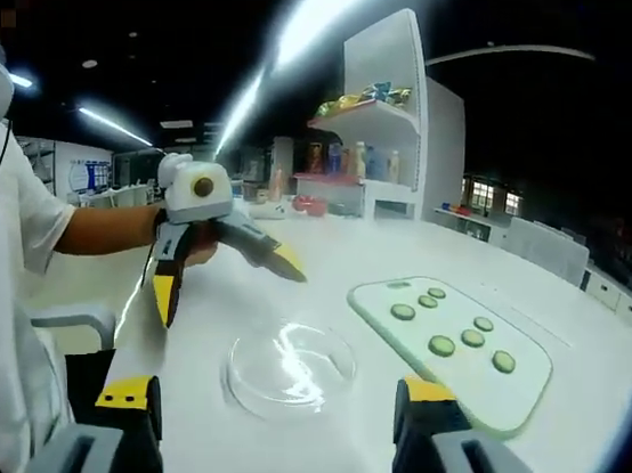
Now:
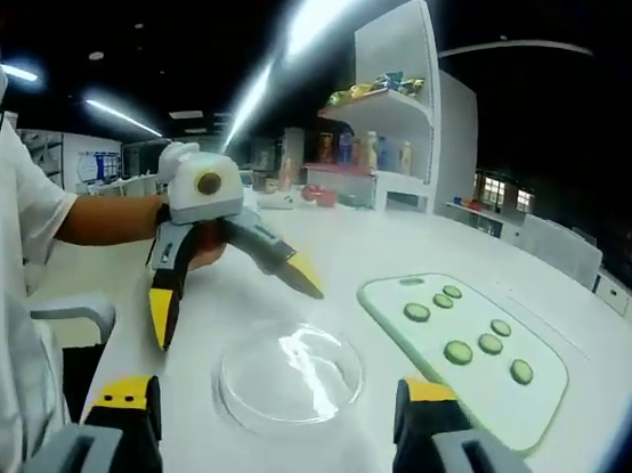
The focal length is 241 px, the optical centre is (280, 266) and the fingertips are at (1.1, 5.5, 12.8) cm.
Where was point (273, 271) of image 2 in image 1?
[260, 263]
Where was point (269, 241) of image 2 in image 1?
[257, 236]
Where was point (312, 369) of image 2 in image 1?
[308, 362]
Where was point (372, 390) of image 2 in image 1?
[364, 379]
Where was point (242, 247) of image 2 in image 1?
[232, 245]
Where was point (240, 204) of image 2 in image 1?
[230, 206]
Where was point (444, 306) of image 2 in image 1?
[428, 305]
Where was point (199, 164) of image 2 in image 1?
[194, 170]
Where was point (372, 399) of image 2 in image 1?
[364, 387]
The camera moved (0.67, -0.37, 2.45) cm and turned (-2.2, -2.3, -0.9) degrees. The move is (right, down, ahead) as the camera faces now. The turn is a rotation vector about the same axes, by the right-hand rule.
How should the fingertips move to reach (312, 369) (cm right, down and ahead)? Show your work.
In image 1: (308, 362)
Lens distortion: small
With the camera's turn undone = (308, 362) rotated by (2.2, 2.3, 0.9) degrees = (316, 352)
Parallax in y = 352 - 369 = -17 px
Pixels from centre = 352 - 266 = 86 px
Depth = (focal length × move down - pixels from centre × move ahead) / parallax = (241 × (-0.37) - 86 × 2.45) / (-17) = (-89.17 - 210.7) / (-17) = -299.87 / (-17) = 17.6 cm
Right of the camera ≈ 2.5 cm
Down from the camera ≈ 8.0 cm
From the fingertips = (right, down, depth) - fingertips = (2.5, 8.0, 17.6) - (1.1, 5.5, 12.8) = (1.4, 2.5, 4.8) cm
Between the fingers? no
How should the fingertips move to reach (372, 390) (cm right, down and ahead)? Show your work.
In image 1: (364, 379)
Lens distortion: too large to triangulate
Estimated depth ≈ 15.3 cm
Right of the camera ≈ 6.8 cm
Down from the camera ≈ 9.2 cm
From the fingertips = (right, down, depth) - fingertips = (6.8, 9.2, 15.3) - (1.1, 5.5, 12.8) = (5.7, 3.7, 2.5) cm
Between the fingers? no
